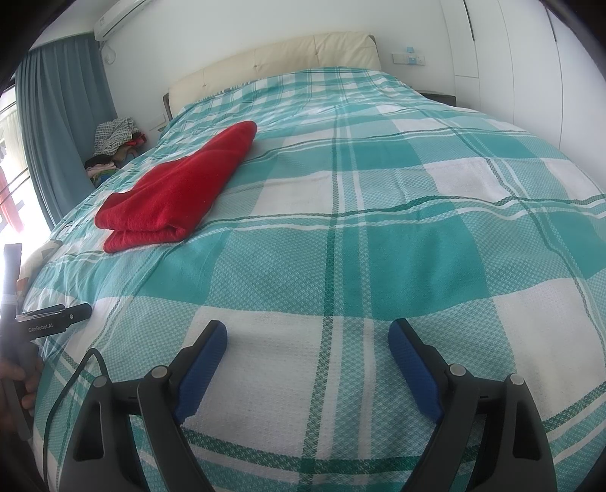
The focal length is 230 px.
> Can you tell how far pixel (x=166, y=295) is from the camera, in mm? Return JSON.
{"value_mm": 144}
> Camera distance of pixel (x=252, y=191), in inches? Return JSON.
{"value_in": 9.6}
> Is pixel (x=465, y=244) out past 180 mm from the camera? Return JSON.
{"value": false}
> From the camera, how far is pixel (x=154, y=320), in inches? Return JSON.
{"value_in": 5.1}
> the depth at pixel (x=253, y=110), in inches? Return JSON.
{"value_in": 41.5}
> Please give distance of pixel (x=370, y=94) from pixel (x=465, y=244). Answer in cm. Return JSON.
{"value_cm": 99.5}
